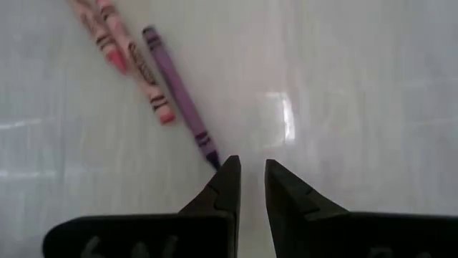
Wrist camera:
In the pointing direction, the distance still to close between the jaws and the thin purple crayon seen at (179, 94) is 1 inch.
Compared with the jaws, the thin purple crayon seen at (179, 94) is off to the left.
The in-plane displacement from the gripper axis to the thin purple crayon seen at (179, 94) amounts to 0.037 m to the left and 0.030 m up.
